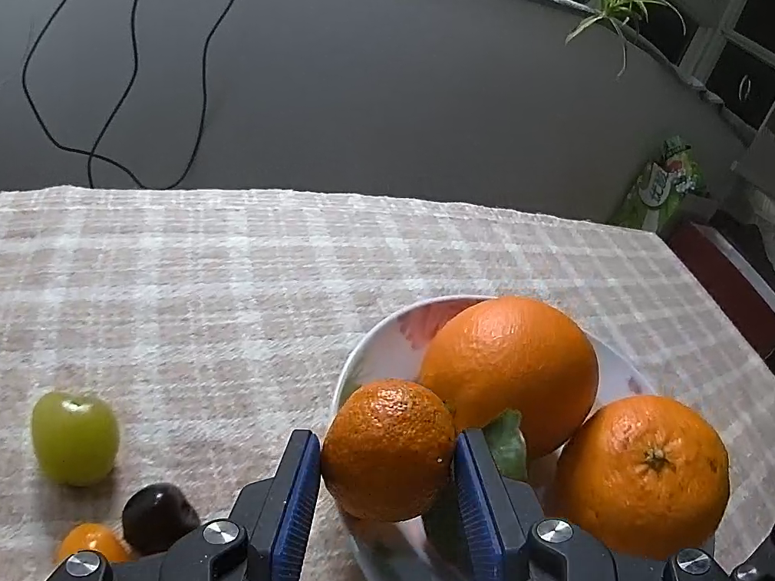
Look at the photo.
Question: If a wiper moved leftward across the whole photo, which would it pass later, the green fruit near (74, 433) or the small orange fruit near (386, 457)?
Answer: The green fruit.

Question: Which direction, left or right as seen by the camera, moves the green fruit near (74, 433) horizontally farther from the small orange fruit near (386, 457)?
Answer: Left.

